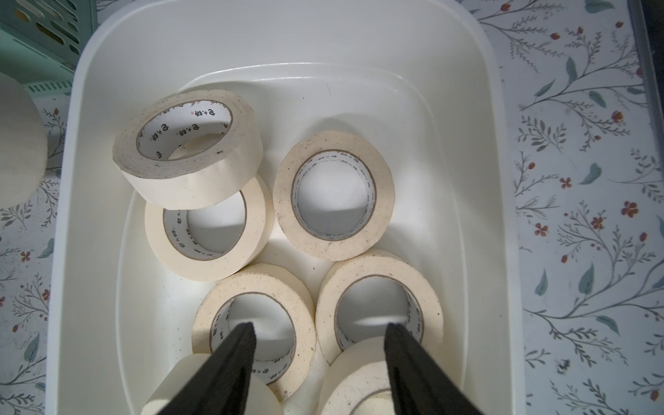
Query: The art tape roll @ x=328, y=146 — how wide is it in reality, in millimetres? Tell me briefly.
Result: For the art tape roll @ x=328, y=146, the width is 117 millimetres.
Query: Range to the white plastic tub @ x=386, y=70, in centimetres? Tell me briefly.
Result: From the viewpoint of this photo, the white plastic tub @ x=386, y=70 is 26.7 centimetres away.
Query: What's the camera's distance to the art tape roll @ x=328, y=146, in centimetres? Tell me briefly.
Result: Seen from the camera, the art tape roll @ x=328, y=146 lies at a depth of 22.9 centimetres.
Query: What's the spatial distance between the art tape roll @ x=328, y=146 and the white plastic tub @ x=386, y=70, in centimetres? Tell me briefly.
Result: Going straight from the art tape roll @ x=328, y=146 to the white plastic tub @ x=386, y=70 covers 11.8 centimetres.
